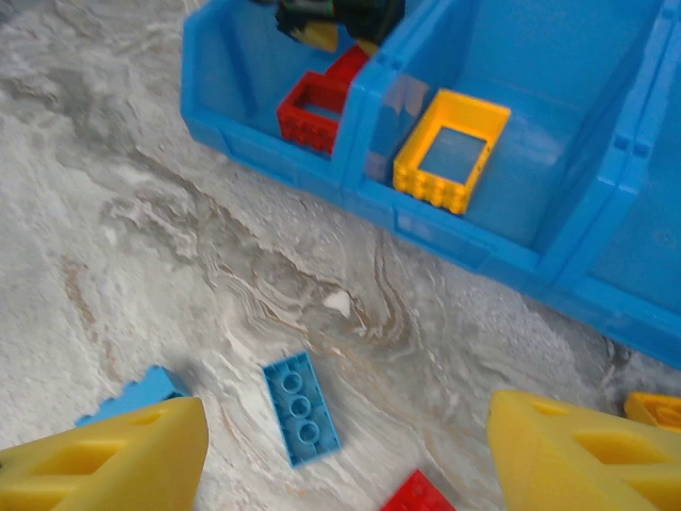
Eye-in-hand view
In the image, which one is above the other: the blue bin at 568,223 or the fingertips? the blue bin at 568,223
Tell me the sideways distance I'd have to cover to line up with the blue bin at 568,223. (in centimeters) right: 13.0
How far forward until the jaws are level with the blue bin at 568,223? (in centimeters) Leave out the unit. 15.2
